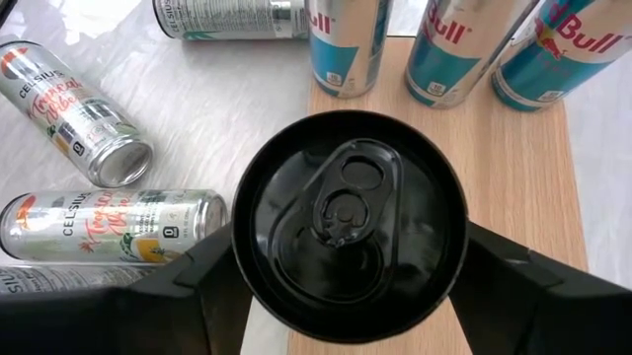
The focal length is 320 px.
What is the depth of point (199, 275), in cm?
6.3
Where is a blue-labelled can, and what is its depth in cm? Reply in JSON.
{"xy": [468, 28], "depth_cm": 16.6}
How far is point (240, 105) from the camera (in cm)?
31.4
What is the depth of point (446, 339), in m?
0.209
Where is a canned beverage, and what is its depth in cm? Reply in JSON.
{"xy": [86, 127], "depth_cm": 24.8}
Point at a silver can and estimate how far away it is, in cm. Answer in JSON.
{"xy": [209, 20], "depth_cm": 28.5}
